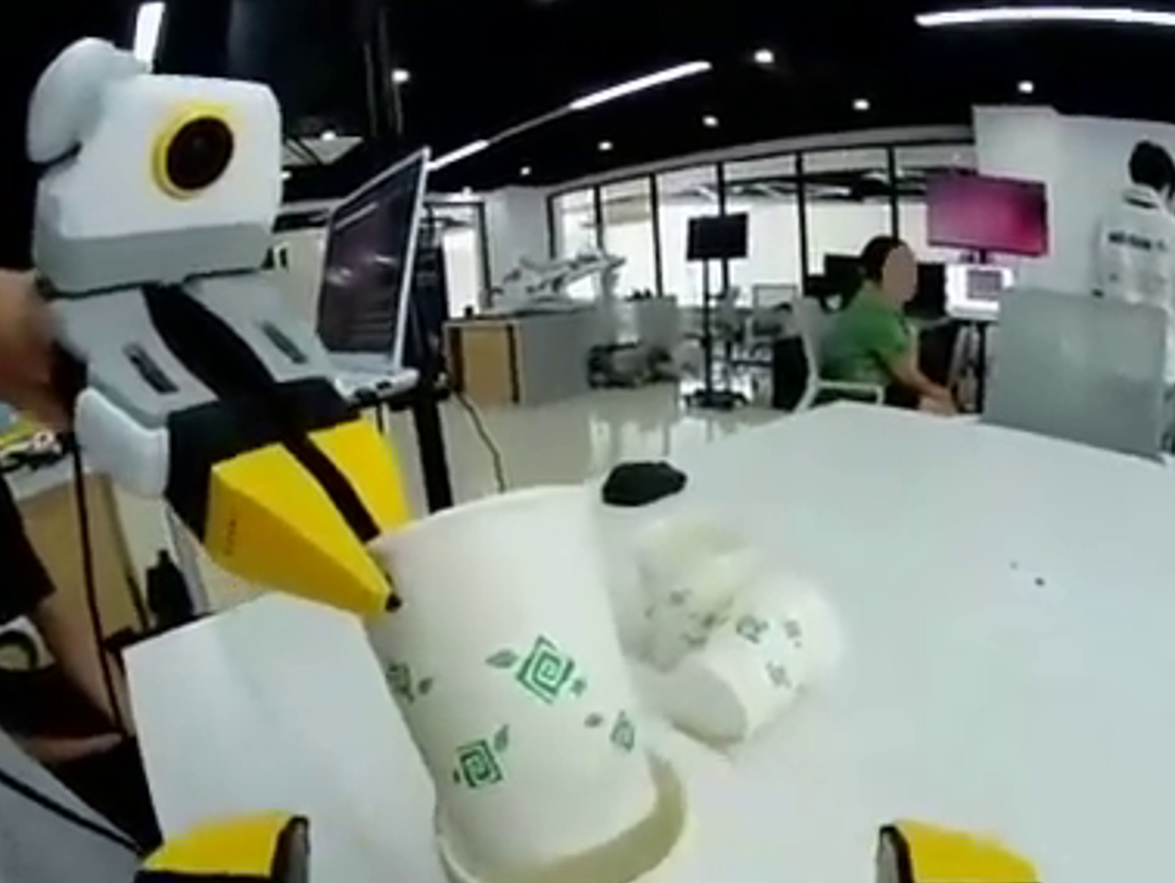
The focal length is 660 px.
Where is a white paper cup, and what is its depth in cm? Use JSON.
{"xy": [498, 645], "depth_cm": 13.9}
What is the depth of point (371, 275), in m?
0.697
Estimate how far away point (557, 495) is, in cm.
14.7
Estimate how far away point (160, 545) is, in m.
1.920
